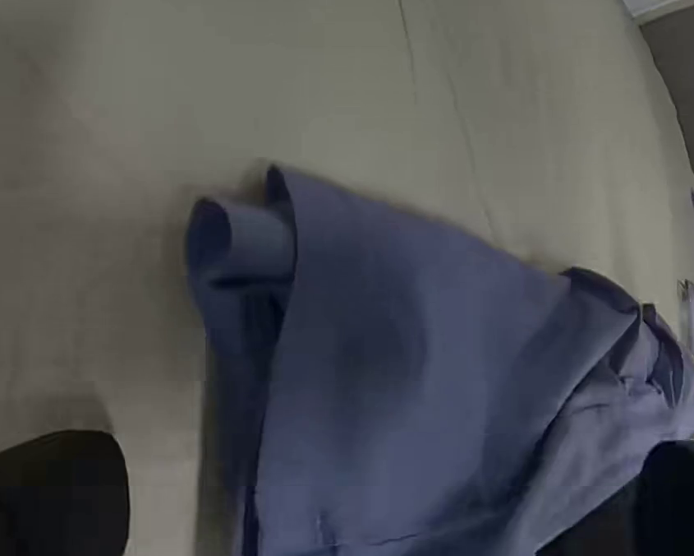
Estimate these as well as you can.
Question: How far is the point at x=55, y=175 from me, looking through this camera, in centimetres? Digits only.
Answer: 10.2

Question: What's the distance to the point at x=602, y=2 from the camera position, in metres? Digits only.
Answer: 0.699

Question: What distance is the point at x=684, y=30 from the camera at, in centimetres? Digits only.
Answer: 96.0

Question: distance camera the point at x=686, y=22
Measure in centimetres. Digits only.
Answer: 95.8

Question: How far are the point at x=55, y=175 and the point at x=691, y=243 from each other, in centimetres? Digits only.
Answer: 108.1

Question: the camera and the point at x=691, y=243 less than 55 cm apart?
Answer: nope

